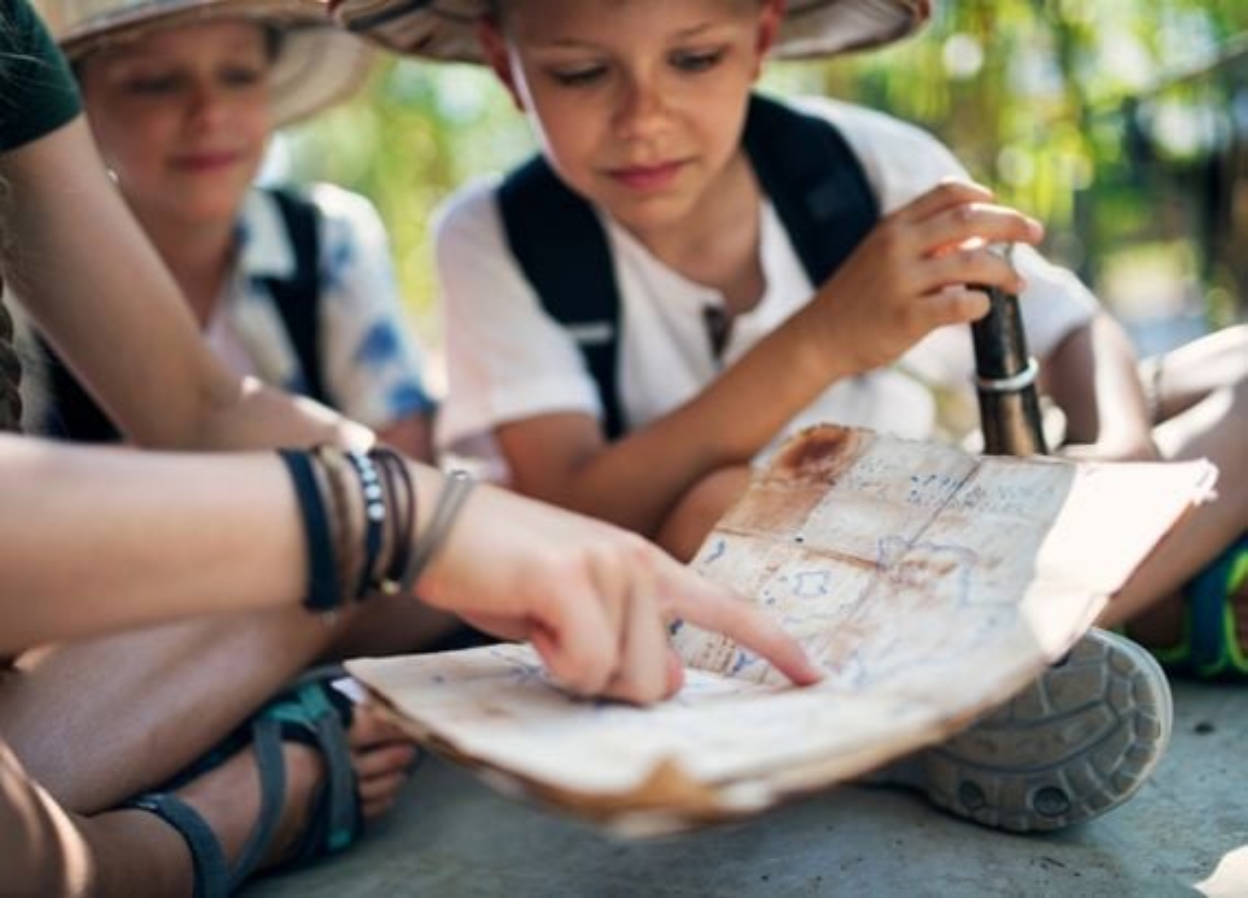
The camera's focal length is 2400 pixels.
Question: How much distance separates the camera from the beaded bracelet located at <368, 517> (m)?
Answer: Around 0.822 metres.

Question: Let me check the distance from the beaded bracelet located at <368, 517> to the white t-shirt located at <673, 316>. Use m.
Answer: That's roughly 0.550 metres.

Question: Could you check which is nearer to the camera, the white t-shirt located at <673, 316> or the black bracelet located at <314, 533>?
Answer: The black bracelet is nearer.

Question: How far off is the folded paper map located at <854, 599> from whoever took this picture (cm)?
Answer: It's 94.7 centimetres away.

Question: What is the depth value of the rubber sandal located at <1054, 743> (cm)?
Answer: The rubber sandal located at <1054, 743> sits about 103.7 centimetres away.

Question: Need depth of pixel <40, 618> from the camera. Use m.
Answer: I'd estimate 0.790 metres.

